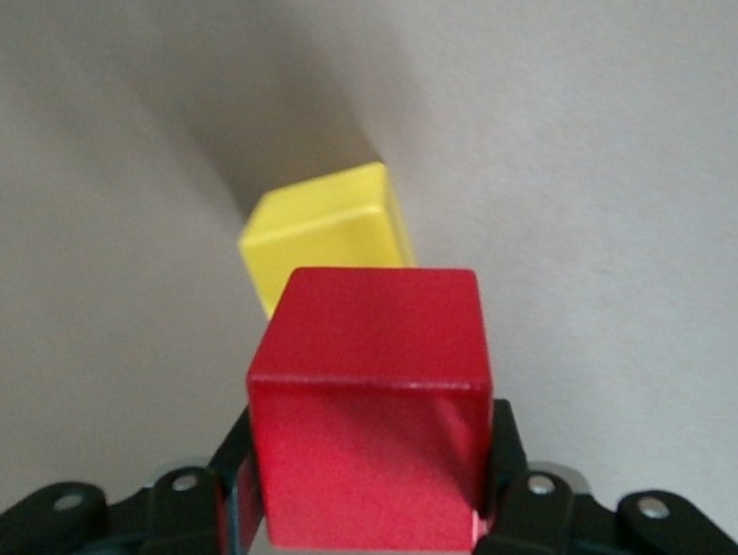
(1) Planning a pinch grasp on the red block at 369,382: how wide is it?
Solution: 48 millimeters
